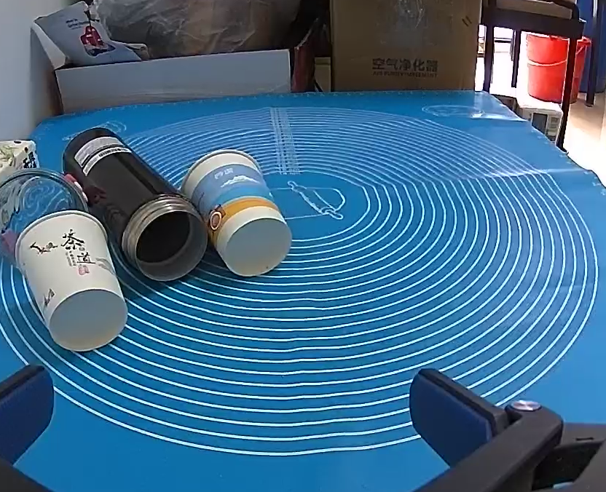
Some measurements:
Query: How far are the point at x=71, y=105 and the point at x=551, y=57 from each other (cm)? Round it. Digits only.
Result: 208
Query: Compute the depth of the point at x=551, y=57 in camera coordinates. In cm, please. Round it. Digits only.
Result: 212
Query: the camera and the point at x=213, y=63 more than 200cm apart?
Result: No.
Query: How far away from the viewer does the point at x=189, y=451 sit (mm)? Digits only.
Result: 260
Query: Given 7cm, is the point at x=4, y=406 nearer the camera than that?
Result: No.
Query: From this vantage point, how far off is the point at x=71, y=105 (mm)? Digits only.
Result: 772
